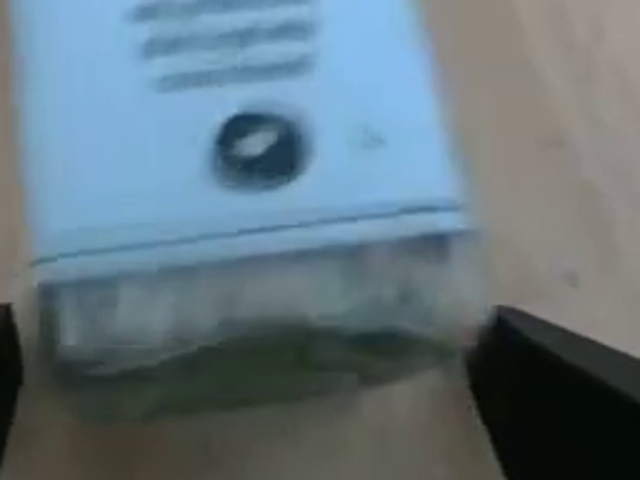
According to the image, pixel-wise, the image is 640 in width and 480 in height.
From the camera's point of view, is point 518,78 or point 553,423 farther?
point 518,78

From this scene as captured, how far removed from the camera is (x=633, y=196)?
12.1 centimetres

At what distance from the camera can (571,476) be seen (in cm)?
9.3

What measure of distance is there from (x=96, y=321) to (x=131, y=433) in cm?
3.3

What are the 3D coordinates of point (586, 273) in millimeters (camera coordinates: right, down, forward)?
(34, 4, 116)

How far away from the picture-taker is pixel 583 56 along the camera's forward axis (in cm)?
12.6

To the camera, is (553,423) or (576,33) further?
(576,33)

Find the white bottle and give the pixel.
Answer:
(218, 21)

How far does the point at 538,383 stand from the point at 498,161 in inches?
1.34

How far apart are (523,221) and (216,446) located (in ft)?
0.170

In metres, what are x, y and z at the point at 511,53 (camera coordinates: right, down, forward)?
(0.027, -0.027, 0.123)

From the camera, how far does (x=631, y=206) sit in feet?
0.396

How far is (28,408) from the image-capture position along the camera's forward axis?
93 mm

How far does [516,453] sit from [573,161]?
4.2 cm

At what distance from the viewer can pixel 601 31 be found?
128 mm

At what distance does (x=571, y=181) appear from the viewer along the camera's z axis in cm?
12.0

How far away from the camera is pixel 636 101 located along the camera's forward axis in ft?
0.412
